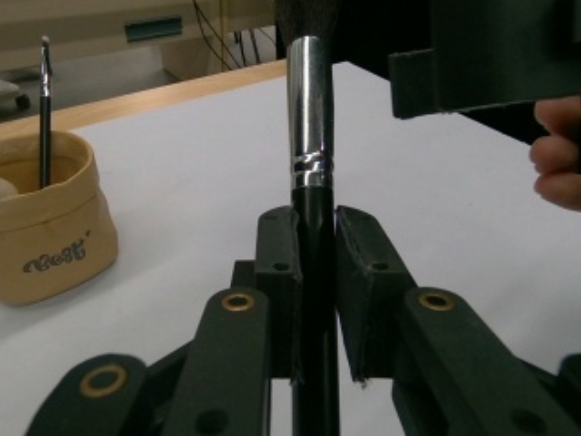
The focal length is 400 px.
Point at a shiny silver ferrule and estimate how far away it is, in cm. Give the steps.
Pixel: (309, 86)
Endpoints: (290, 113), (332, 111)
Size in the image = √((332 − 290)² + (113 − 111)²) = 42 px
Actual size ≈ 1.0 cm
Depth = focal length × actual size / size in the image = 400 × 1.0 / 42 = 9.5 cm
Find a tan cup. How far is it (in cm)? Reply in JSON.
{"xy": [40, 244], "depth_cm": 21.4}
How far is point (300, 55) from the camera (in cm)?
9.7
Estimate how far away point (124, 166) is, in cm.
35.3
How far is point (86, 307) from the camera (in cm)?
23.9
